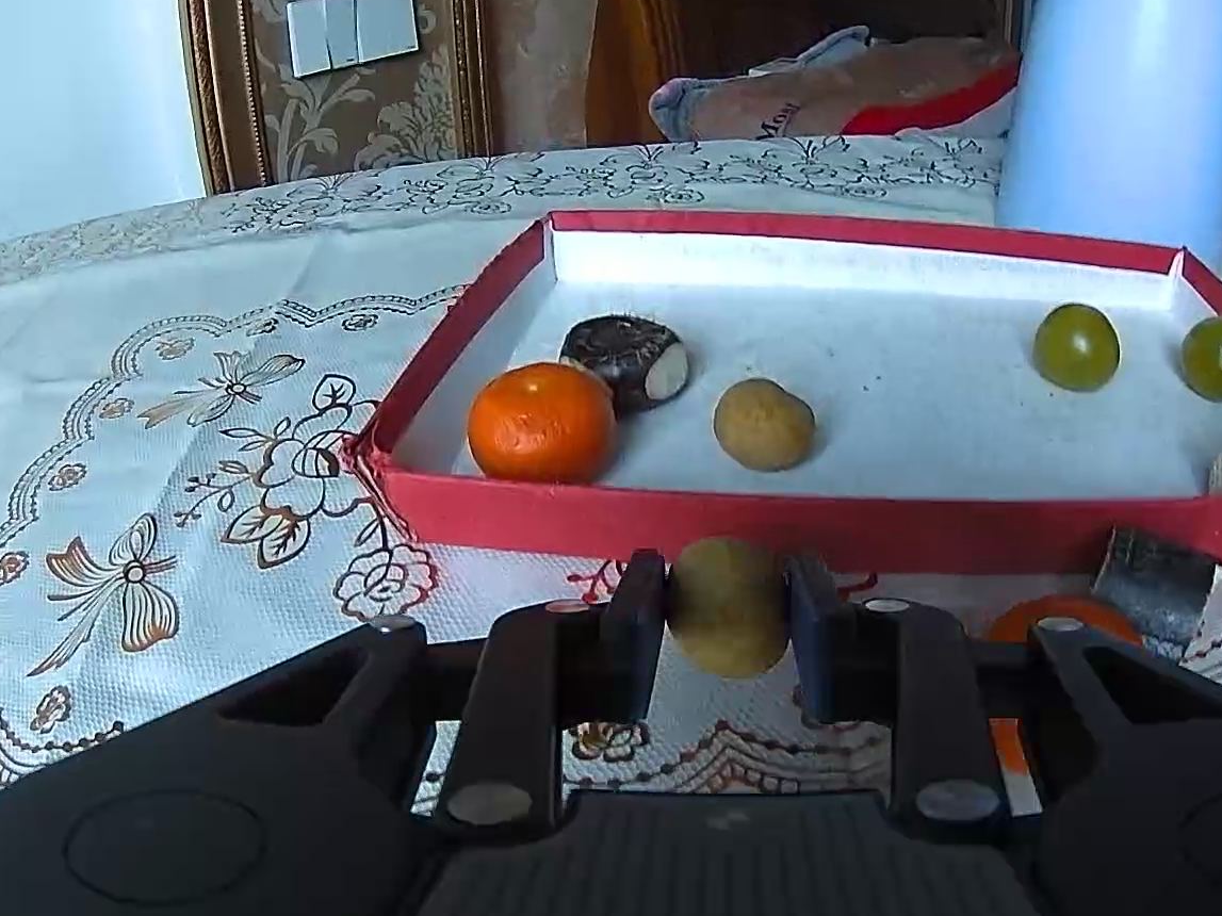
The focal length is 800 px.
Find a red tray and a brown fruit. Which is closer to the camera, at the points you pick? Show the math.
Red tray: at (841, 517), depth ≈ 19.8 cm
Brown fruit: at (729, 607), depth ≈ 13.6 cm
Depths: 13.6 < 19.8
Closer: brown fruit
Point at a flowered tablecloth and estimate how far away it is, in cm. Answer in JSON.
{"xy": [148, 415], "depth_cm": 27.4}
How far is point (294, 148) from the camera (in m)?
0.802
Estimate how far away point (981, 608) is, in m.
0.201
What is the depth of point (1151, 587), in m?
0.169
